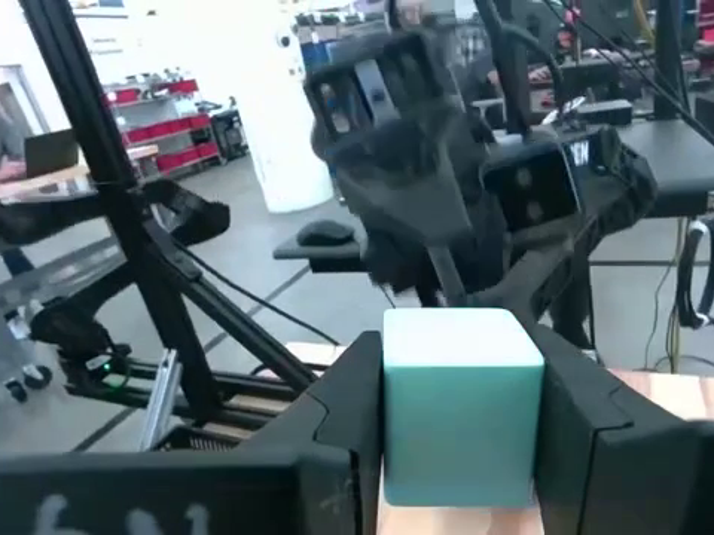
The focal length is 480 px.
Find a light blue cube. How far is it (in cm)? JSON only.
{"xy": [458, 390], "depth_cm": 8.2}
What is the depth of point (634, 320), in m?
2.125
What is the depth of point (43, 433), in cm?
208.5
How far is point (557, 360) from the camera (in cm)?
8.5
